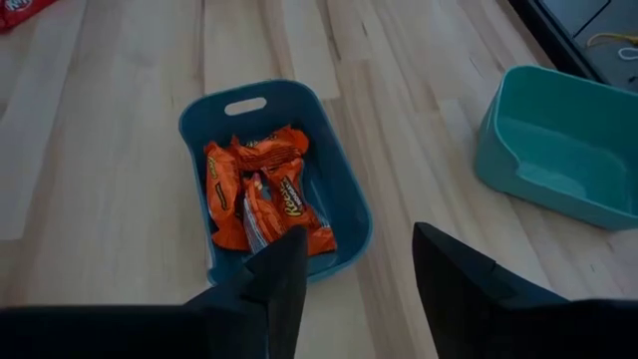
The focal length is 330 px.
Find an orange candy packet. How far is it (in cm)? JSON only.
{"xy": [222, 173], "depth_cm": 23.0}
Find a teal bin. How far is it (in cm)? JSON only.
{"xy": [556, 159], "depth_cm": 30.0}
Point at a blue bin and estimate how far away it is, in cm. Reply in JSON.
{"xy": [293, 108], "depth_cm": 27.1}
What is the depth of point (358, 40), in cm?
37.1
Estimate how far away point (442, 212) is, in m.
0.271
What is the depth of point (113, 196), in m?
0.266
